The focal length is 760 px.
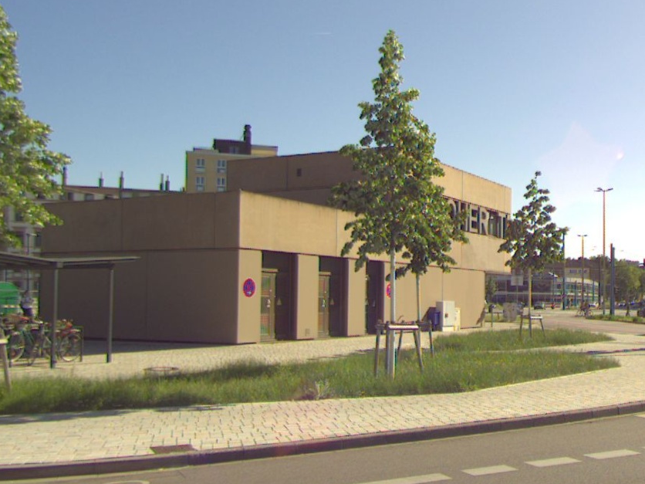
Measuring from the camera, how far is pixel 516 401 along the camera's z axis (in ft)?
31.9

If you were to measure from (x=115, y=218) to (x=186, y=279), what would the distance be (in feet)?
12.0

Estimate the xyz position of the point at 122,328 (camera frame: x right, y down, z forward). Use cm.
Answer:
(-638, 277, 2673)

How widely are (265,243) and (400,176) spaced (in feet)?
39.5

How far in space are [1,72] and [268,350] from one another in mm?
10545

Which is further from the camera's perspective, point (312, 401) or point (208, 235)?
point (208, 235)

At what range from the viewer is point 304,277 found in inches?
1057

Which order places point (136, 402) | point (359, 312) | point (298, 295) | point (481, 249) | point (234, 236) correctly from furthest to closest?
point (481, 249), point (359, 312), point (298, 295), point (234, 236), point (136, 402)

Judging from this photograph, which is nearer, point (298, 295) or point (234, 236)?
point (234, 236)

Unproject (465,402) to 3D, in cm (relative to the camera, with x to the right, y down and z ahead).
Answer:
(186, 202, 974)

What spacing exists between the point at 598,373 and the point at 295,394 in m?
5.71

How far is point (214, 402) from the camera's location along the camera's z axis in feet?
35.8

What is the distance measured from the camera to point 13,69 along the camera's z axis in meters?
13.3

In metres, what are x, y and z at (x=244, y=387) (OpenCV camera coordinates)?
(-1.15, 2.16, 12.06)

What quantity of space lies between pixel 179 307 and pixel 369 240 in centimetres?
1325

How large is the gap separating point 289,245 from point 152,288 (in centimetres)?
453

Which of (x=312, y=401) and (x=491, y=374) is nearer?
(x=312, y=401)

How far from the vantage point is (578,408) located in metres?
9.23

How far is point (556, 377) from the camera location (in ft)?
41.8

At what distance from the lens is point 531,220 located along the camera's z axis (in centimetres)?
2604

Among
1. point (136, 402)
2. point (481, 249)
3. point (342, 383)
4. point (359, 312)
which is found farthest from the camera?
point (481, 249)

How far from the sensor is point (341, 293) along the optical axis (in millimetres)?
28887

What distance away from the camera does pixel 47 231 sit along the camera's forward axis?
29.2 metres
